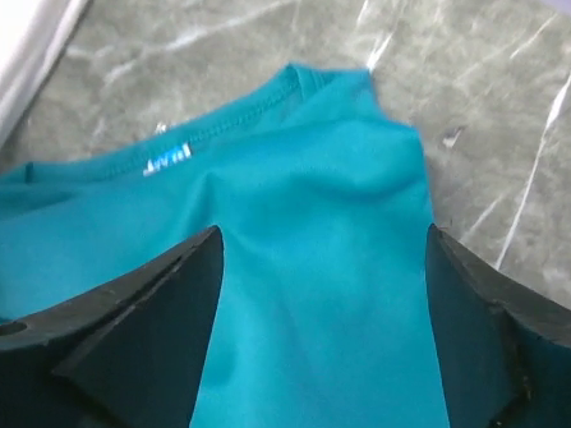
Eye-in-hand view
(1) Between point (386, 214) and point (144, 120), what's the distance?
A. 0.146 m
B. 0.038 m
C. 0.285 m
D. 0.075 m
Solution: A.
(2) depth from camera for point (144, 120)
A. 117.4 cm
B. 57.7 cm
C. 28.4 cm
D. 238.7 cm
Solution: C.
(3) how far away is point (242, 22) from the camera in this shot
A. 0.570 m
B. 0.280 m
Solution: B.
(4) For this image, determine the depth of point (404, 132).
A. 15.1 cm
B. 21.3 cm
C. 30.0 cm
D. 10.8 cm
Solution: B.
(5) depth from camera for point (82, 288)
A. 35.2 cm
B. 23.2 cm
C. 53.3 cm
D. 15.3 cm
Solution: B.
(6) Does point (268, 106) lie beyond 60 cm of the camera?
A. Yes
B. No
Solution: B.
